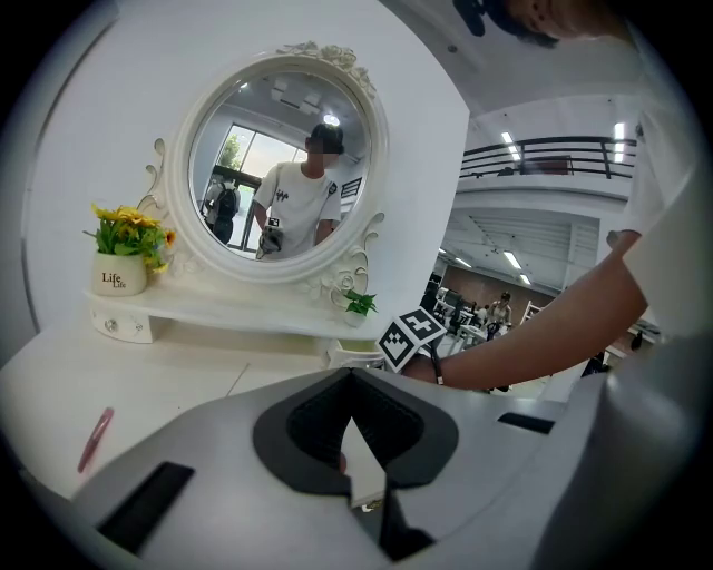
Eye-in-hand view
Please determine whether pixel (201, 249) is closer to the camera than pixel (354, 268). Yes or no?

Yes.

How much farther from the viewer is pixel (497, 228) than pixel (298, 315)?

Approx. 230.4 cm.

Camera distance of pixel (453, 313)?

Approx. 417.7 cm.

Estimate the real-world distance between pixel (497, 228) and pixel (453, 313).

Approx. 243.8 cm.

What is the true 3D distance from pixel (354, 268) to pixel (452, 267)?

Approx. 594.7 cm.

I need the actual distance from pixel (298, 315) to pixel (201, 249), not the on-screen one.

Approx. 27.2 cm.

